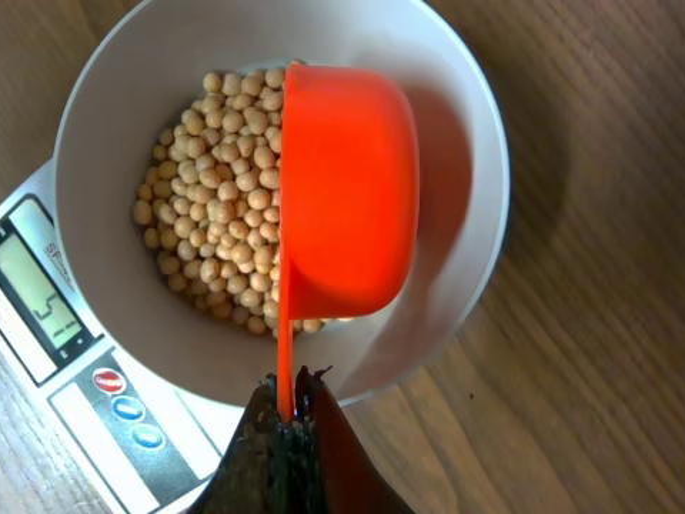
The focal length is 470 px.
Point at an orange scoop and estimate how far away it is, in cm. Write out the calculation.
Location: (350, 147)
Endpoints: (282, 242), (413, 244)
Size in the image = sqrt((413 - 282)**2 + (244 - 242)**2) = 131 px
Actual size ~ 3.1 cm
Distance = focal length * actual size / size in the image = 470 * 3.1 / 131 = 11.1 cm
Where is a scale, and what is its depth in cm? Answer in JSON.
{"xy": [144, 433], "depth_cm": 19.5}
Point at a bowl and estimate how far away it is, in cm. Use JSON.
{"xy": [179, 37], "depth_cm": 12.8}
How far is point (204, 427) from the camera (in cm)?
19.0
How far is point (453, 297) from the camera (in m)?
0.125
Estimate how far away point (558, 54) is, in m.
0.187
